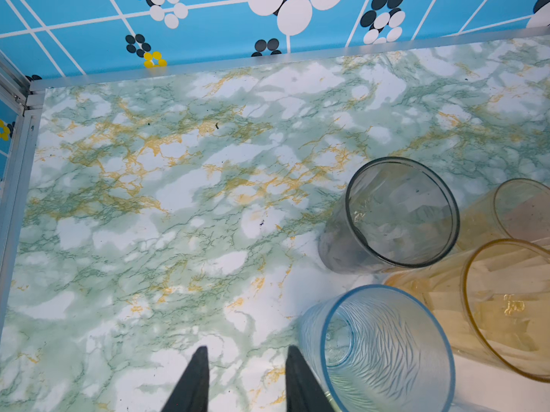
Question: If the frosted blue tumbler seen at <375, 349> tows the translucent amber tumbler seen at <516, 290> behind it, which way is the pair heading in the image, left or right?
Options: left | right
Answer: left

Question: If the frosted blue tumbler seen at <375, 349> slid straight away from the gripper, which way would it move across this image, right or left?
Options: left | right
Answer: right

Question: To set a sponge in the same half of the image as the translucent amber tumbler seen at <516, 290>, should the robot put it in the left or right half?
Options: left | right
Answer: right

